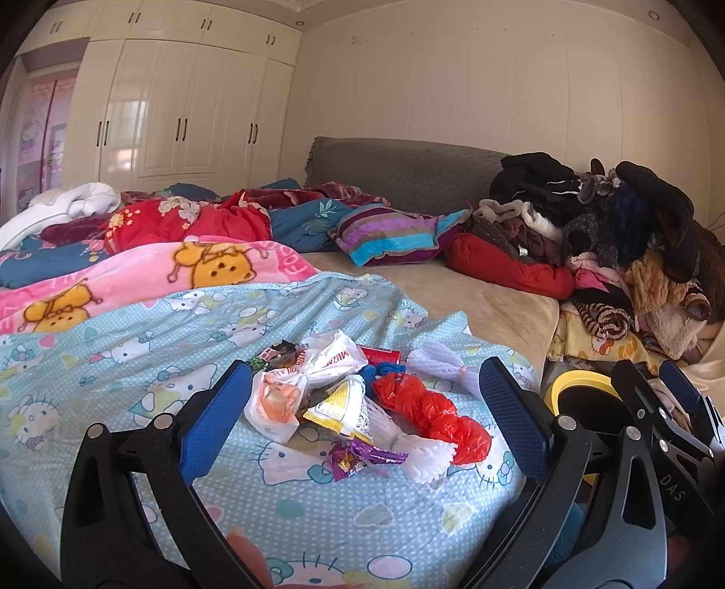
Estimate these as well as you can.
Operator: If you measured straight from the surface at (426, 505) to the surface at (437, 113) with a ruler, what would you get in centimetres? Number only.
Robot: 215
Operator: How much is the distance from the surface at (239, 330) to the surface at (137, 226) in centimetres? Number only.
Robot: 49
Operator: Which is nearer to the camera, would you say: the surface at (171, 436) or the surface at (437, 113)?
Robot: surface at (171, 436)
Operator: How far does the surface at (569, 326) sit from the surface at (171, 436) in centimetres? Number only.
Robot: 106
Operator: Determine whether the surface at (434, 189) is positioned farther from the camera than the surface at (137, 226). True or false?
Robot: True.
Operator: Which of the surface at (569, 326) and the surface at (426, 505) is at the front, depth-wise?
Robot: surface at (426, 505)
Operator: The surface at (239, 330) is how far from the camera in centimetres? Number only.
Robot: 43
